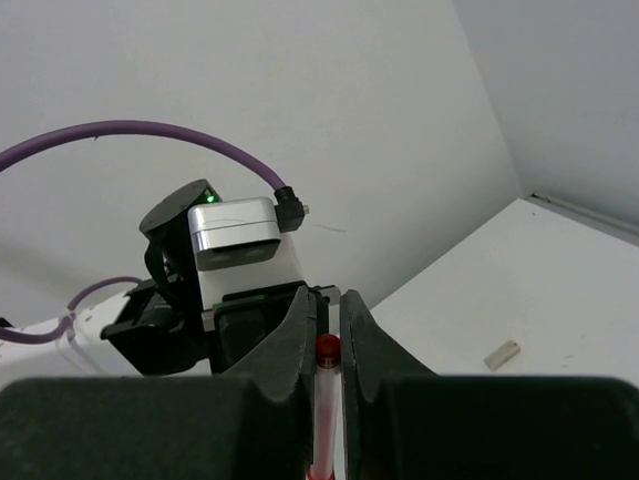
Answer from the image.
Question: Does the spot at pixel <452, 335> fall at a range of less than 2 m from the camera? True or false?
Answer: true

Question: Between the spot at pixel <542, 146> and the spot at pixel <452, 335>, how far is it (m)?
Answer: 0.434 m

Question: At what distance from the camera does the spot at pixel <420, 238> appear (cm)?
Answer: 99.4 cm

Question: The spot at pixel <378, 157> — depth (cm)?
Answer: 89.2 cm

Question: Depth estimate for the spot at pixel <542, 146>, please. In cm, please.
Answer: 85.9 cm

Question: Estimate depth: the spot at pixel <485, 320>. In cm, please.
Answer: 72.1 cm

